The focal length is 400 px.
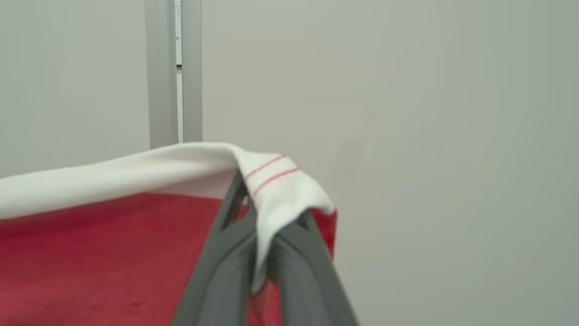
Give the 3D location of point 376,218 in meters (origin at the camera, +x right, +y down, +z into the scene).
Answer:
(0.110, 0.071, 0.526)

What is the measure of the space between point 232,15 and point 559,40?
15.00 inches

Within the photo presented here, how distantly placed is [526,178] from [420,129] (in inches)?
5.18

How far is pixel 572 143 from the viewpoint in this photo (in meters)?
0.480

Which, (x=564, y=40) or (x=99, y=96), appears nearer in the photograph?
(x=564, y=40)

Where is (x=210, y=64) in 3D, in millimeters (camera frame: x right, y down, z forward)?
(-105, -131, 518)

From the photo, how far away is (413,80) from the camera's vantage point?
48.9 cm

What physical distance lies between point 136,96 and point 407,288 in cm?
44.6

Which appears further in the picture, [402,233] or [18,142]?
[18,142]

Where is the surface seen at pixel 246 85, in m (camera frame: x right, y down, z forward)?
(-0.056, -0.102, 0.517)

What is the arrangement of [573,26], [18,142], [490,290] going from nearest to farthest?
[573,26], [490,290], [18,142]

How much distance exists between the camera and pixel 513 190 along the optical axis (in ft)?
1.633

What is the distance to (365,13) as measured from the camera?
1.575 feet

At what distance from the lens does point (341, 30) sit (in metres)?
0.487

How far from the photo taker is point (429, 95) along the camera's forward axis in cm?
49.0

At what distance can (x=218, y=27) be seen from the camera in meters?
0.506

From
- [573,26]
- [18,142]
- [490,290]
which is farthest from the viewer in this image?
[18,142]

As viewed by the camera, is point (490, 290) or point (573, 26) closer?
point (573, 26)

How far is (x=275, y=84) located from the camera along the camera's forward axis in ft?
1.680

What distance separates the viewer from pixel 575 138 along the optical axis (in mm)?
479

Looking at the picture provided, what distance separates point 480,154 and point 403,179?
0.304 feet

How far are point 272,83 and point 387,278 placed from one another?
293mm

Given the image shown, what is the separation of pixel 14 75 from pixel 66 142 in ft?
0.439
